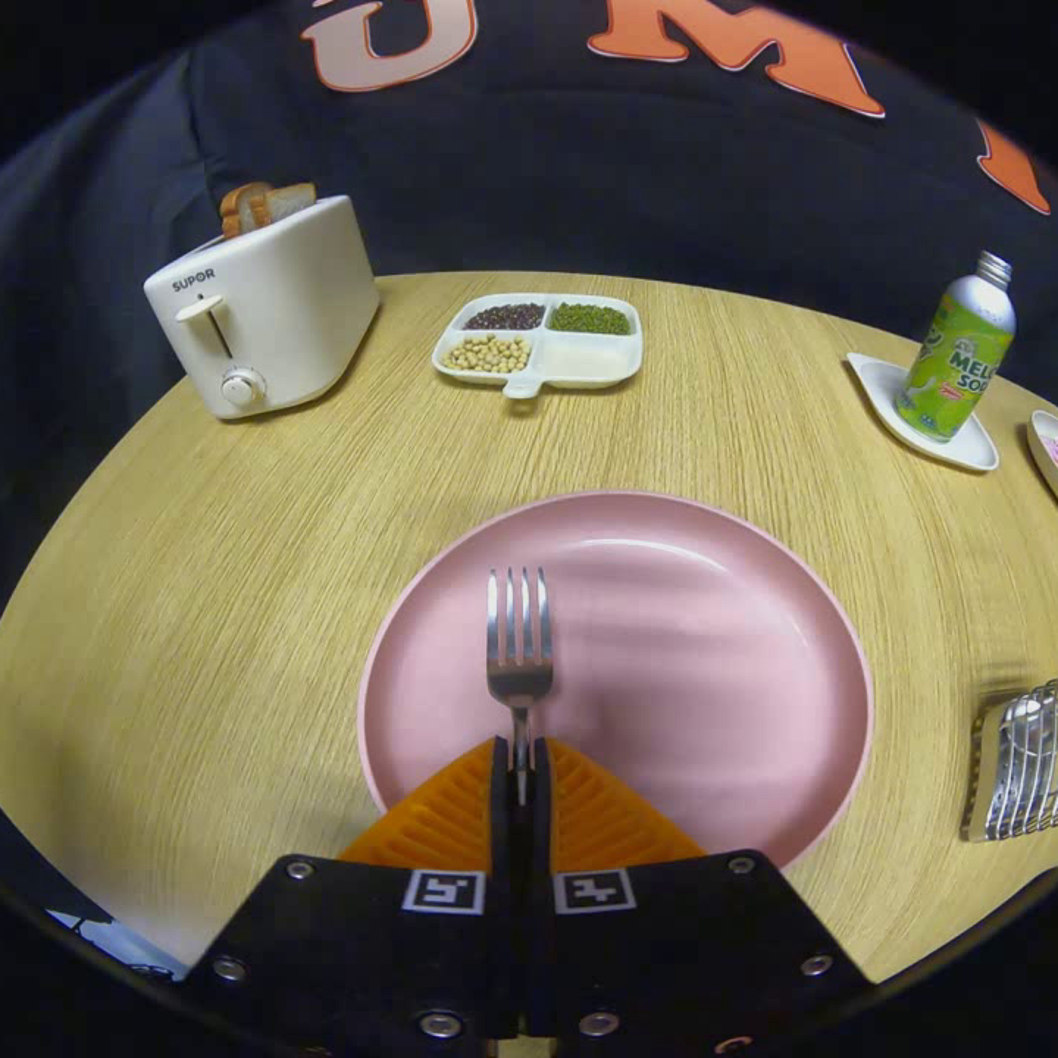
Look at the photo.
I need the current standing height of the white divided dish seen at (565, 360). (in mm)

22mm.

